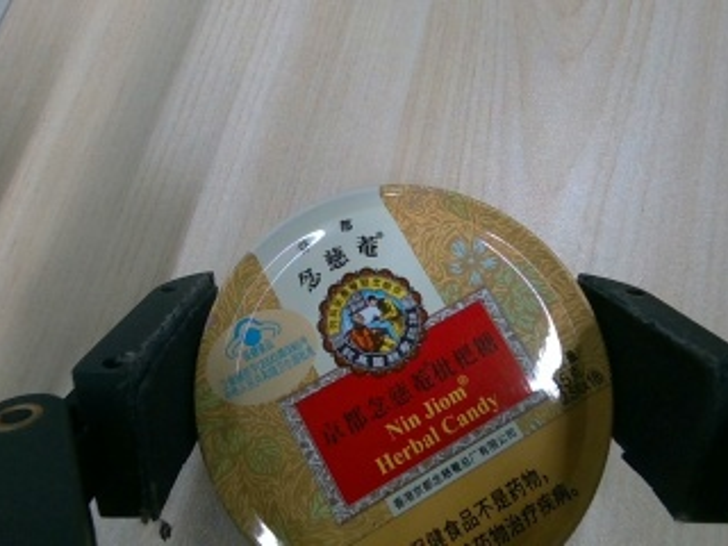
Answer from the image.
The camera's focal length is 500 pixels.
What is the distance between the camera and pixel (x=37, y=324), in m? Approximately 0.105 meters.
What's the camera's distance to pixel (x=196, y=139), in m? Approximately 0.117 meters.
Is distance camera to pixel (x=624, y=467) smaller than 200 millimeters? Yes.
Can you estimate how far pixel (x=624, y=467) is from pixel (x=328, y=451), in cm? Approximately 6.7 centimeters.
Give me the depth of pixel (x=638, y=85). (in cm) Approximately 12.7 centimeters.
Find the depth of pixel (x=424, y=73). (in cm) Approximately 12.5 centimeters.
